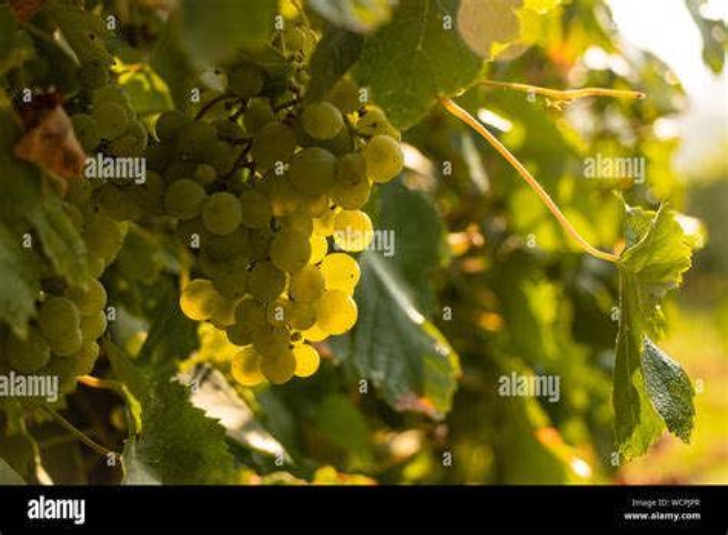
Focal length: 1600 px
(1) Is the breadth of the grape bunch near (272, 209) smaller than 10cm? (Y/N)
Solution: Y
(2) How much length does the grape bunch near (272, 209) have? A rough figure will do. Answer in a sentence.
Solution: The length of the grape bunch near (272, 209) is about 13cm.
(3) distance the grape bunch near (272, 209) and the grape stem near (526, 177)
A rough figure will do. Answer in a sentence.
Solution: The straight-line distance between the grape bunch near (272, 209) and the grape stem near (526, 177) is 11cm.
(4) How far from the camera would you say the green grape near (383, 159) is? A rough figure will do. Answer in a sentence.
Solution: The estimated depth of the green grape near (383, 159) from the camera is 60cm.
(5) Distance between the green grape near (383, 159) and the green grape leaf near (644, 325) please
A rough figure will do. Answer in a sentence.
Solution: The actual distance between the green grape near (383, 159) and the green grape leaf near (644, 325) is close to 14cm.
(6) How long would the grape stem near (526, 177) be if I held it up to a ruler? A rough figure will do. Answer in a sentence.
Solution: Measured along its longest side, the grape stem near (526, 177) is about 9cm.
